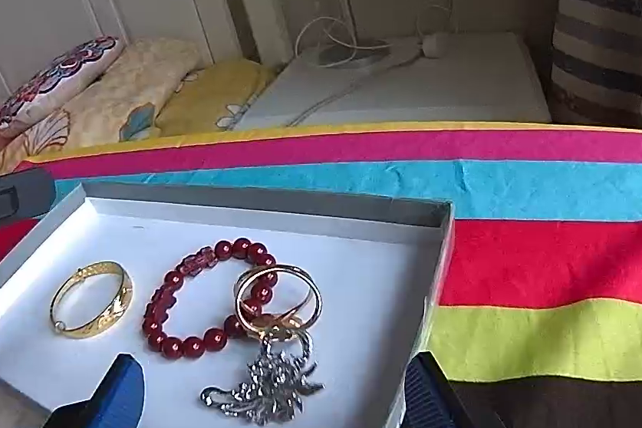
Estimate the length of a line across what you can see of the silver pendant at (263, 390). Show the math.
True size ≈ 4.8 cm
Endpoints: (233, 417), (310, 349)
Apparent size = √((310 − 233)² + (417 − 349)²) = 103 px
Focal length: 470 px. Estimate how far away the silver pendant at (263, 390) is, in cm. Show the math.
Depth = focal length × true size ÷ apparent size = 470 × 4.8 ÷ 103 = 21.9 cm
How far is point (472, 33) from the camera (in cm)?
89.7
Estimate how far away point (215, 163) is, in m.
0.400
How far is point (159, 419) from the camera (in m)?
0.216
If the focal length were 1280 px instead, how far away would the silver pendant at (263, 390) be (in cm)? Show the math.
Depth = focal length × true size ÷ apparent size = 1280 × 4.8 ÷ 103 = 59.7 cm
